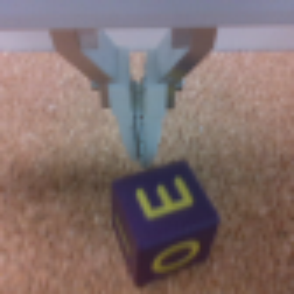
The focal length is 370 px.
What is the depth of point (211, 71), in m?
0.274
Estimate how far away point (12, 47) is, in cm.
28.0
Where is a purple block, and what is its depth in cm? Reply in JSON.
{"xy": [166, 222], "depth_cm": 14.3}
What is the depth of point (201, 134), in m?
0.227
